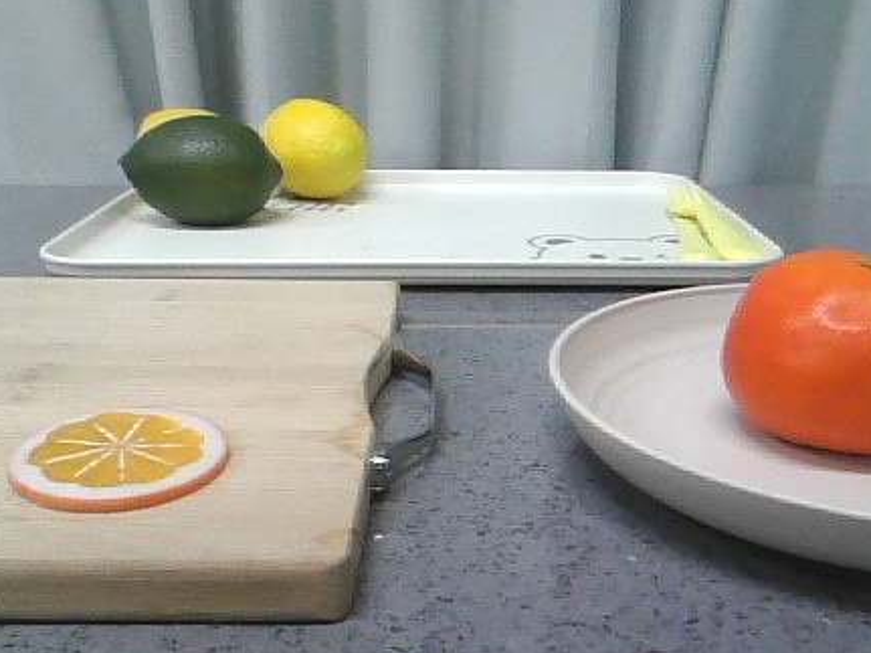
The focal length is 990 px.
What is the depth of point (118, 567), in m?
0.228
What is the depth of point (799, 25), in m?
0.742
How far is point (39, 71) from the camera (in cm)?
71.5
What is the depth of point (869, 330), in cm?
27.8
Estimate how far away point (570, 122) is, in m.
0.737
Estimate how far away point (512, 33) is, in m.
0.745
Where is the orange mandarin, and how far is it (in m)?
(831, 348), 0.280 m
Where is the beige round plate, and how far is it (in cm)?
(643, 381), 36.3 cm
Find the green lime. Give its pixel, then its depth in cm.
(197, 170), 57.3 cm
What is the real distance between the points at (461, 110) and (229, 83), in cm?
19.2
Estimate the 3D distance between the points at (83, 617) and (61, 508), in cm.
3.1
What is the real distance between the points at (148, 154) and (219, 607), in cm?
42.5
